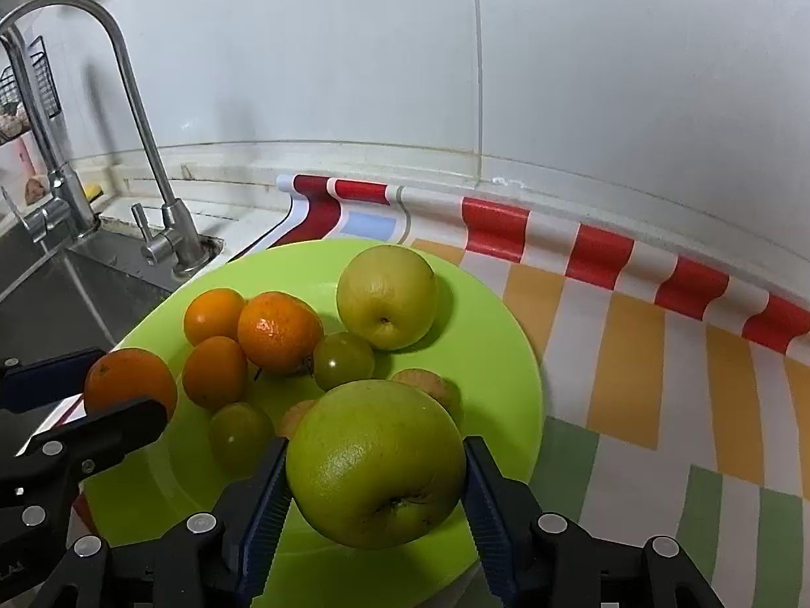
Determine whether the green apple at (375, 461) is wider than 30mm. True or false? true
Depth to the plate at (324, 589), please. Measure in mm. Roughly is fine. Roughly 114mm from the viewpoint.
Does the green apple at (375, 461) or the orange at (280, 331) sit farther from the camera? The orange is the farther one.
